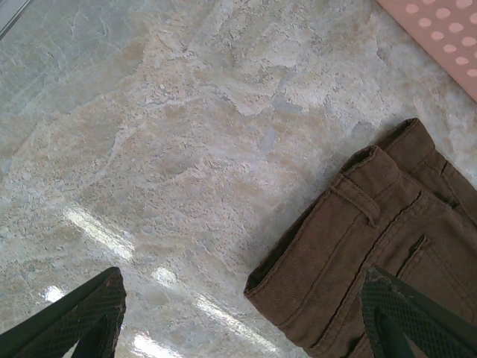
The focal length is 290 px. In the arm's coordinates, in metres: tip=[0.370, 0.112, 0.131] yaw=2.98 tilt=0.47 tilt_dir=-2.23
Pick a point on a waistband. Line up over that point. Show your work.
Waistband: pixel (373, 186)
Spot straight below the gripper: (202, 217)
Error right in the image ≈ 0.122 m
Error up in the image ≈ 0.022 m
Image right, in the arm's axes = (cos(yaw), sin(yaw)) = (cos(2.98), sin(2.98)) = (-0.987, 0.161)
Image up, in the arm's axes = (-sin(yaw), cos(yaw)) = (-0.161, -0.987)
Move = error right × image right + error up × image up = 0.122 × (-0.987, 0.161) + 0.022 × (-0.161, -0.987) = (-0.124, -0.002) m
New position = tip + move = (0.370, 0.112) + (-0.124, -0.002) = (0.246, 0.110) m
Distance to move = √((-0.124)² + (-0.002)²) = 0.124 m
Lined up before moving (within 0.02 m)? 0.124 ≥ 0.02, so no
